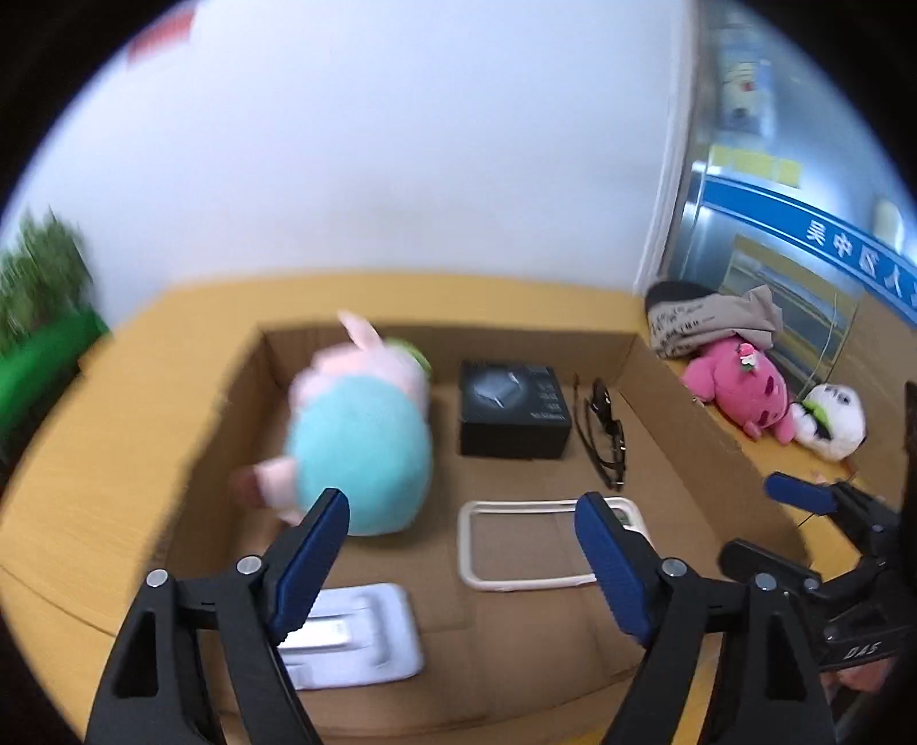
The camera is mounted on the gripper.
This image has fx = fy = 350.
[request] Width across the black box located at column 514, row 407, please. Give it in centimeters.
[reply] 10.0
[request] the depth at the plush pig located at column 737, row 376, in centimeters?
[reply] 39.9
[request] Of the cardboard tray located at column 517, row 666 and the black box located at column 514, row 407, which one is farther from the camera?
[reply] black box
